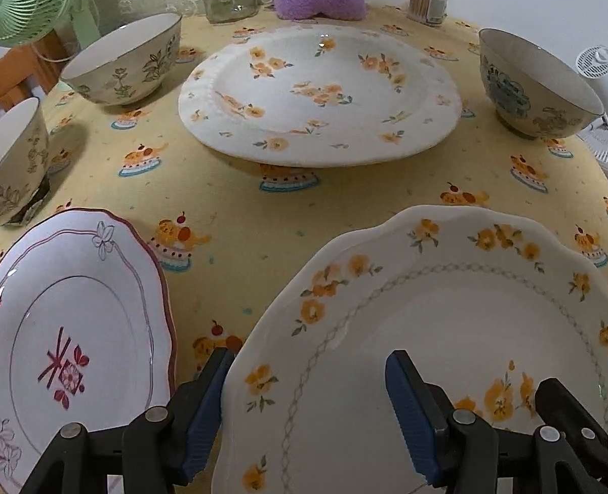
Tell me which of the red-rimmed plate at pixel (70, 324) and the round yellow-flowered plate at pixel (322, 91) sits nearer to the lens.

the red-rimmed plate

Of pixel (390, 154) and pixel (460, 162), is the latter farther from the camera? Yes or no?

yes

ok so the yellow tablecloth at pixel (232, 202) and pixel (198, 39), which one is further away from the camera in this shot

pixel (198, 39)

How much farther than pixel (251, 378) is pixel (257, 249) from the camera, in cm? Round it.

~6 centimetres

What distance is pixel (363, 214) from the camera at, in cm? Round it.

~18 centimetres

